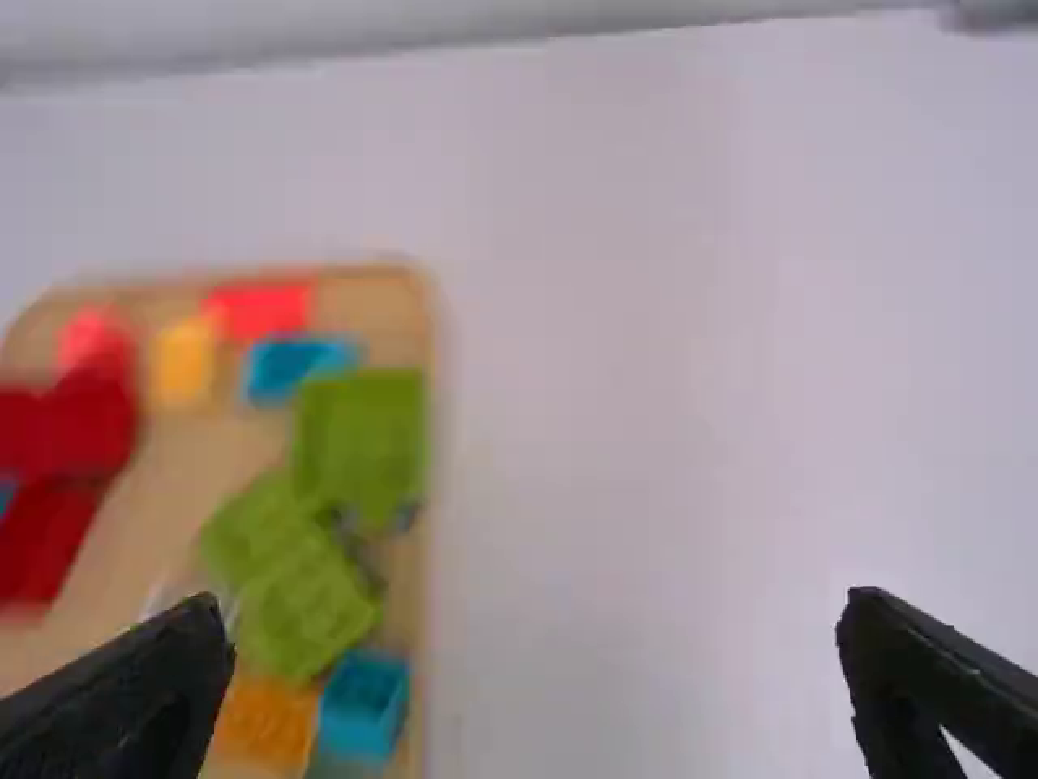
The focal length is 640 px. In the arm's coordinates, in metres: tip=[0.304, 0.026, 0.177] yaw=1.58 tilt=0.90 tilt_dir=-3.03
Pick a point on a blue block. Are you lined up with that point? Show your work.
Blue block: pixel (365, 708)
Where the gripper would land if lowered vertically: (598, 669)
Offset right in the picture ≈ -0.100 m
Offset up in the picture ≈ -0.016 m
Picture right, in the arm's axes = (cos(yaw), sin(yaw)) = (cos(1.58), sin(1.58)) = (-0.009, 1.000)
Picture up, in the arm's axes = (-sin(yaw), cos(yaw)) = (-1.000, -0.009)
Move = offset right × picture right + offset up × picture up = -0.100 × (-0.009, 1.000) + (-0.016) × (-1.000, -0.009) = (0.017, -0.100) m
Target = tip + move = (0.304, 0.026) + (0.017, -0.100) = (0.321, -0.074) m
Distance to move = √(0.017² + (-0.100)²) = 0.101 m
Lined up (within 0.02 m)? 0.101 ≥ 0.02, so no
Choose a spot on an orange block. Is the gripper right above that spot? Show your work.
Orange block: pixel (263, 721)
Where the gripper would land if lowered vertically: (598, 669)
Offset right in the picture ≈ -0.144 m
Offset up in the picture ≈ -0.021 m
Picture right, in the arm's axes = (cos(yaw), sin(yaw)) = (cos(1.58), sin(1.58)) = (-0.009, 1.000)
Picture up, in the arm's axes = (-sin(yaw), cos(yaw)) = (-1.000, -0.009)
Move = offset right × picture right + offset up × picture up = -0.144 × (-0.009, 1.000) + (-0.021) × (-1.000, -0.009) = (0.022, -0.144) m
Target = tip + move = (0.304, 0.026) + (0.022, -0.144) = (0.326, -0.118) m
Distance to move = √(0.022² + (-0.144)²) = 0.146 m
Lined up (within 0.02 m)? 0.146 ≥ 0.02, so no
